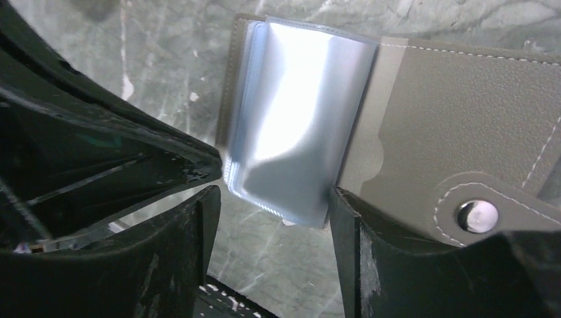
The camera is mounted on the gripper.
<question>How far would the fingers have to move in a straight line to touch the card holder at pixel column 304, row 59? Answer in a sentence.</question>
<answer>The gap from the gripper tips to the card holder at pixel column 304, row 59 is around 0.067 m.</answer>
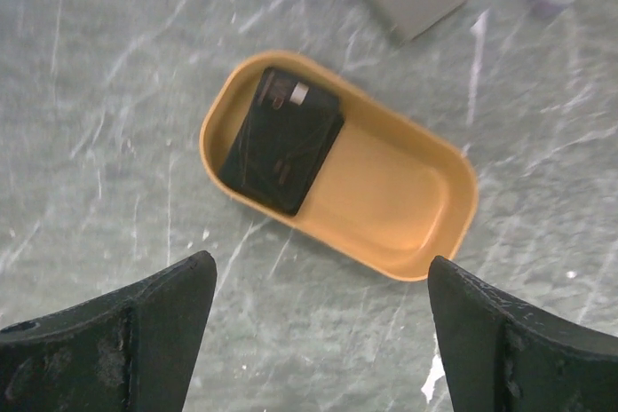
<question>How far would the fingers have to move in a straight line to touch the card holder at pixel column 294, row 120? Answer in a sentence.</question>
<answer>The gap from the gripper tips to the card holder at pixel column 294, row 120 is around 0.141 m.</answer>
